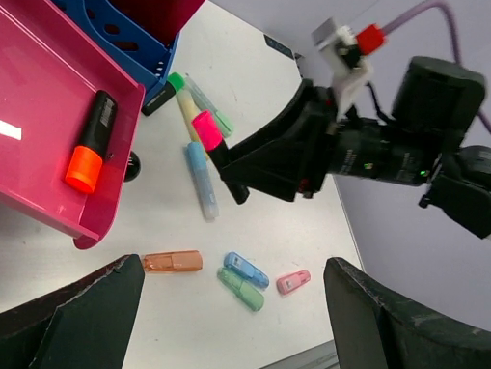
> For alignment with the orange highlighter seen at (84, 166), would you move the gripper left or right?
Left
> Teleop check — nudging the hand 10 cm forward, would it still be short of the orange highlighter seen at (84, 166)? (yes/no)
Yes
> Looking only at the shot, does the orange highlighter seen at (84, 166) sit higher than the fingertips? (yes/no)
Yes
